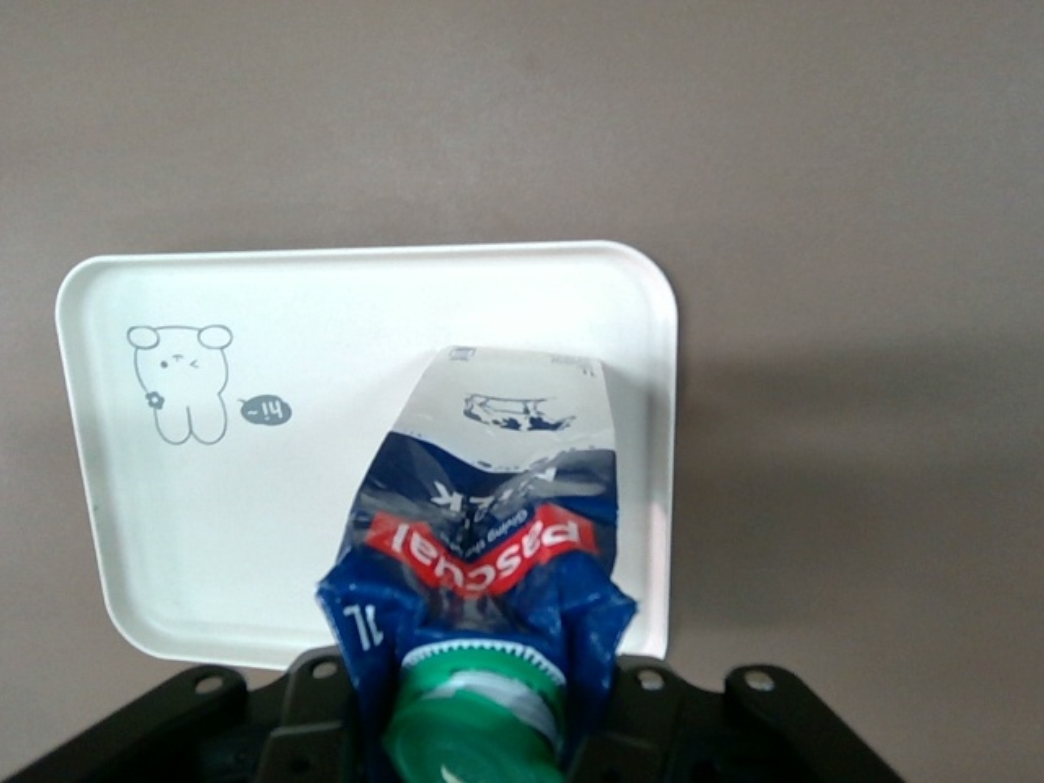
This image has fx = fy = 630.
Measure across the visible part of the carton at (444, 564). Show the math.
Physical size ≈ 5.3 cm
Opposite edges: (335, 564), (615, 564)
Size in pixels = 615 - 335 = 280 px
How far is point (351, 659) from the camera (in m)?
0.108
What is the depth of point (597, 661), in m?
0.110
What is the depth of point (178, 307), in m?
0.322
